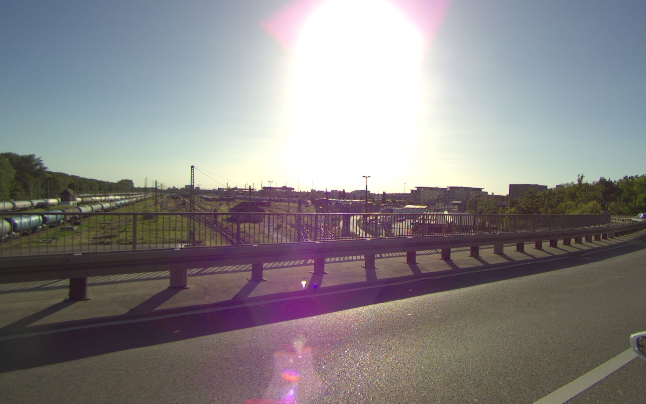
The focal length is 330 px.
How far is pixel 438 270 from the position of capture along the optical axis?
7.61 meters

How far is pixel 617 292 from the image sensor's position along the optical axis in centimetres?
609

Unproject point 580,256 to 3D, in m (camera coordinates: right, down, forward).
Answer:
(8.30, 1.61, 10.79)

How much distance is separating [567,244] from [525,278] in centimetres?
754

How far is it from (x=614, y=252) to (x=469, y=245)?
246 inches

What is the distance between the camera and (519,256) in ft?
32.0

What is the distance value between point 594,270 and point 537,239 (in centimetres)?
388

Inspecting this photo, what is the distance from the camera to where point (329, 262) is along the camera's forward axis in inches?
299

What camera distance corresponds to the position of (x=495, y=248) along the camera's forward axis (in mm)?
10370

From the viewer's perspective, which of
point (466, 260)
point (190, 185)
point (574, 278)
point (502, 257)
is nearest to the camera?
point (574, 278)

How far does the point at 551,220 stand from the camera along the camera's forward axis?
65.6ft

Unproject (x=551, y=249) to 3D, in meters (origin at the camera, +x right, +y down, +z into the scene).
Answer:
(7.86, 1.50, 11.49)

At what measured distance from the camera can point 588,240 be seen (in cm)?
1452

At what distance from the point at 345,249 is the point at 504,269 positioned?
4280mm

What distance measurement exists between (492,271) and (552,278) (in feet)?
3.88

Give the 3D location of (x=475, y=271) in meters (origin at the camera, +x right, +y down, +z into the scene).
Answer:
(3.51, 1.51, 7.73)

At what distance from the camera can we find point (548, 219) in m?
19.7

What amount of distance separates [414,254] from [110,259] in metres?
6.96

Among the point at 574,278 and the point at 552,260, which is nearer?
the point at 574,278

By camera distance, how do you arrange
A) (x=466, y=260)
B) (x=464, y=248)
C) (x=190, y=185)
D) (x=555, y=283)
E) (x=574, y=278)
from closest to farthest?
1. (x=555, y=283)
2. (x=574, y=278)
3. (x=466, y=260)
4. (x=464, y=248)
5. (x=190, y=185)

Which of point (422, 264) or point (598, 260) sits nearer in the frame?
point (422, 264)

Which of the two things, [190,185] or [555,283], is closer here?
[555,283]

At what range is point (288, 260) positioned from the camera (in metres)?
7.50
